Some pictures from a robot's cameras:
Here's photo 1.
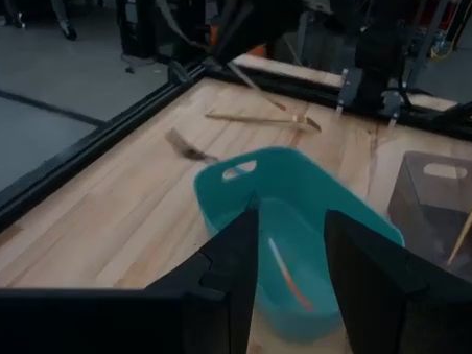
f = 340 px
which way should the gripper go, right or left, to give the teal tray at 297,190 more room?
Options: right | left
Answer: left
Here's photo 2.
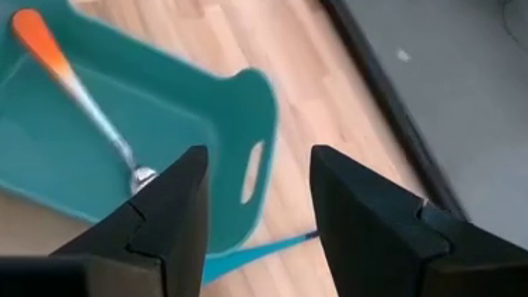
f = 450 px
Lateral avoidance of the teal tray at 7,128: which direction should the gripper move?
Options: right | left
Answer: right
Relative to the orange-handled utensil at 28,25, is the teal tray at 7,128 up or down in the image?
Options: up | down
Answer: down
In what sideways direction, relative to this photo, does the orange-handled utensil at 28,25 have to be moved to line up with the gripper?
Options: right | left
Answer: right
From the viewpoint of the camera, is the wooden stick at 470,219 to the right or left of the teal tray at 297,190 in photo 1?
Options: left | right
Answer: right
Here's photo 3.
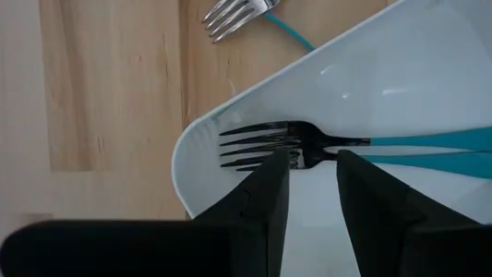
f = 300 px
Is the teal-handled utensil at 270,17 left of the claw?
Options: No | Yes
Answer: Yes
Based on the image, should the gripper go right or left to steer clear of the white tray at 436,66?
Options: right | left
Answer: left
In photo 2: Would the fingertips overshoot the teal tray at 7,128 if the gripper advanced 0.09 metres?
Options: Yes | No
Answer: No
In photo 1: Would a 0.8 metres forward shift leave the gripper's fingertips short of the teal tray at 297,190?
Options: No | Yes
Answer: No
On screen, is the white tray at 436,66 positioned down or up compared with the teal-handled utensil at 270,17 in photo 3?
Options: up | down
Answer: down
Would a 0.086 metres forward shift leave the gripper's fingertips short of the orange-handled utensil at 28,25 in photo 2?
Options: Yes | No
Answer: Yes
